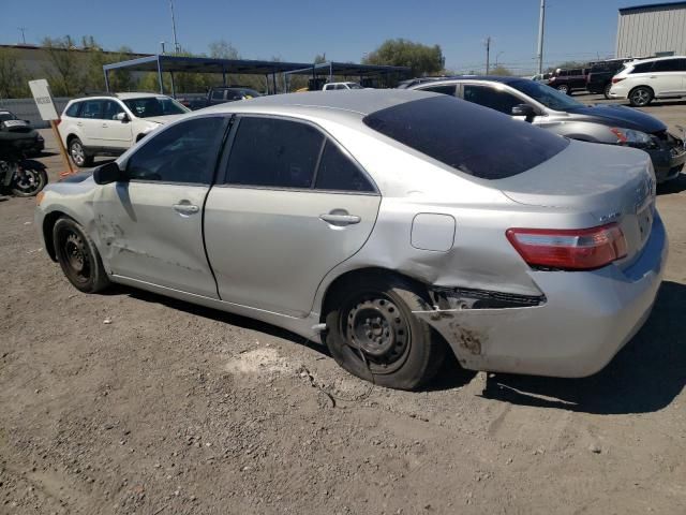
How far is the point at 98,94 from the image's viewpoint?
14.2 metres

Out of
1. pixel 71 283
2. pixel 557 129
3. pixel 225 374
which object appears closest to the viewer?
pixel 225 374

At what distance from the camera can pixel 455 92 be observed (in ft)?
25.7

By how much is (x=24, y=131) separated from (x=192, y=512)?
16.4 metres

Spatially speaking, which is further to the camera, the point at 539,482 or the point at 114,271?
the point at 114,271

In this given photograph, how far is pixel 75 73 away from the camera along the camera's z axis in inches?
1864

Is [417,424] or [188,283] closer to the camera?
[417,424]

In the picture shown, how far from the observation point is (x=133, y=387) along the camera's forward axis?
3.37 meters

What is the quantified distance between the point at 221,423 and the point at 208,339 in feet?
3.52

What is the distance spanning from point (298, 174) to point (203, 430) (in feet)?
4.99

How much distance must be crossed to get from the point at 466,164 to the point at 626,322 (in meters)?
1.08

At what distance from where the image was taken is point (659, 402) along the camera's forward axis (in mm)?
2871

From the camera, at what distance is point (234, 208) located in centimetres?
344

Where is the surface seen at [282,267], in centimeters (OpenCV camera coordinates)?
(-36, 6, 331)

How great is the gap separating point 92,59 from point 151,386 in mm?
52559

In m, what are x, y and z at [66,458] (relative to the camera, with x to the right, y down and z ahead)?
(-1.38, 1.01, 2.77)

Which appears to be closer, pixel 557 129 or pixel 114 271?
pixel 114 271

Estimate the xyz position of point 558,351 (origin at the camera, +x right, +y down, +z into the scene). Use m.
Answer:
(1.00, 0.43, 2.55)

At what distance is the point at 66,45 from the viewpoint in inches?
1864

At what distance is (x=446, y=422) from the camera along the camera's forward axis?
2.87 m

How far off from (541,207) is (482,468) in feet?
3.99

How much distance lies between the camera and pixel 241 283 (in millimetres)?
3564

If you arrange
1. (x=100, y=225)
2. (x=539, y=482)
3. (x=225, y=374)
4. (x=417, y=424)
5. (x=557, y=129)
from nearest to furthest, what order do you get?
(x=539, y=482), (x=417, y=424), (x=225, y=374), (x=100, y=225), (x=557, y=129)
